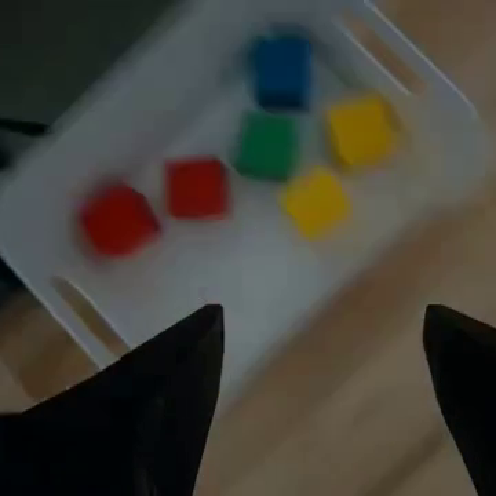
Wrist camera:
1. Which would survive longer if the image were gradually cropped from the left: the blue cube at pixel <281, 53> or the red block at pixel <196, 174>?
the blue cube
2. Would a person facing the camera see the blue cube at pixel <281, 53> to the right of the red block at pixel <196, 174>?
no
